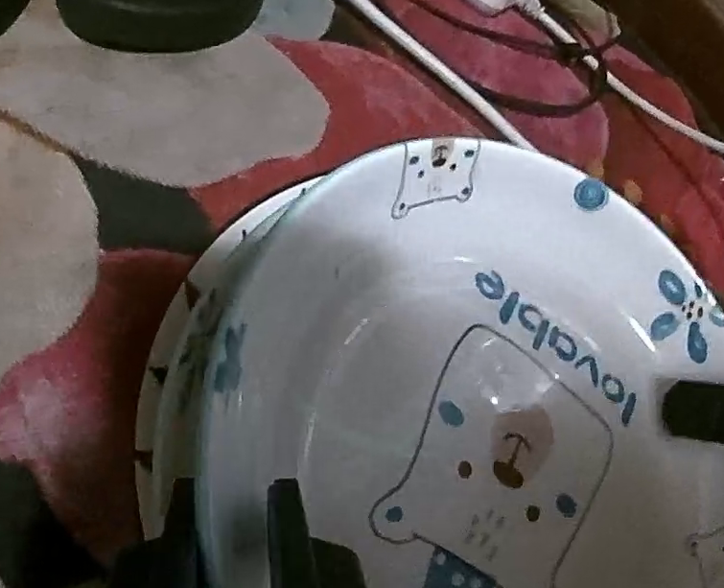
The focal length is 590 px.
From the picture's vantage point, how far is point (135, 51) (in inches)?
8.79

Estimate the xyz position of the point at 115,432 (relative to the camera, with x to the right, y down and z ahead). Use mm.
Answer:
(-74, 42, 164)

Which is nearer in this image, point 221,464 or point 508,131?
point 221,464

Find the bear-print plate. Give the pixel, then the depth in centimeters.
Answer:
[487, 381], 16.8 centimeters

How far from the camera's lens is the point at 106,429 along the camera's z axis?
0.163 metres

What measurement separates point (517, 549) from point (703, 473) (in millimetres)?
79

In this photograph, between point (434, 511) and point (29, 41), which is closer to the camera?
point (434, 511)

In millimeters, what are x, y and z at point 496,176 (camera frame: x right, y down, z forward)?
(40, -35, 170)

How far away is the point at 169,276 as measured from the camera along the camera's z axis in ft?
0.626

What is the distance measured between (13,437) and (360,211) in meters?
0.120

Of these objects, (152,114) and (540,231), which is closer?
(540,231)

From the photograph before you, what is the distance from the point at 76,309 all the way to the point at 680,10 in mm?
497

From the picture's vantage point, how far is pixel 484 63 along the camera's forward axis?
315mm

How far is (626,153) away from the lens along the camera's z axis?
34.0cm

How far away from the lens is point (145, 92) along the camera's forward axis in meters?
0.218

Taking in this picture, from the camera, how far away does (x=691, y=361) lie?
0.183 meters

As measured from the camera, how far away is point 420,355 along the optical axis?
162mm

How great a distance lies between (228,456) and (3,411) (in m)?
0.093
